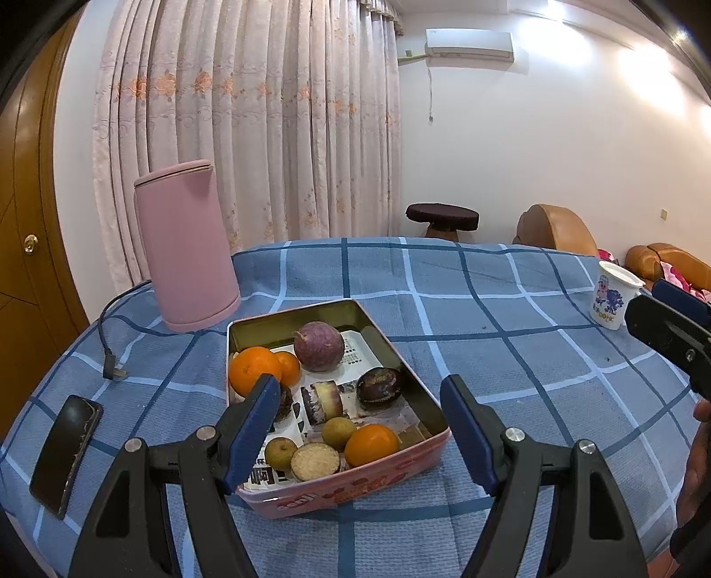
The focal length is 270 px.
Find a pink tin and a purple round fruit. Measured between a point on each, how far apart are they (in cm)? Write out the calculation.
Pink tin: at (356, 489), depth ≈ 15.1 cm
Purple round fruit: at (319, 346), depth ≈ 25.2 cm
Difference across the image ≈ 9.1 cm
Depth difference = 25.2 - 15.1 = 10.1 cm
Straight-line distance = √(difference across the image² + depth difference²) = √(9.1² + 10.1²) = 13.6 cm
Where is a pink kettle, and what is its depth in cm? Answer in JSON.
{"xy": [187, 245], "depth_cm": 29.8}
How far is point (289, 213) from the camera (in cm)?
139.8
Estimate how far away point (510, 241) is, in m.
2.303
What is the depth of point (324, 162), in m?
1.441
